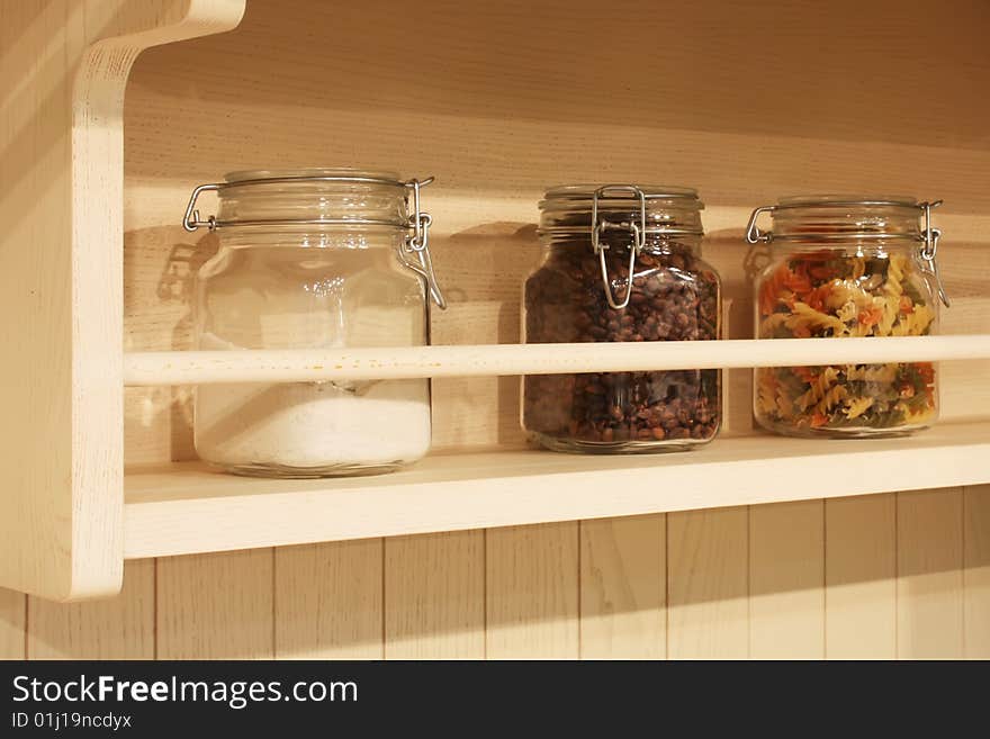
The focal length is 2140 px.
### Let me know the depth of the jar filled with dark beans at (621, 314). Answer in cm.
113.1

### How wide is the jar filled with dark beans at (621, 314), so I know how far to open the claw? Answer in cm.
10.5

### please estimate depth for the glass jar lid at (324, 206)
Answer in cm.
108.0

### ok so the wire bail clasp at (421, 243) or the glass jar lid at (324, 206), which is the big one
glass jar lid

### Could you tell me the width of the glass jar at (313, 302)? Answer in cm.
11.6

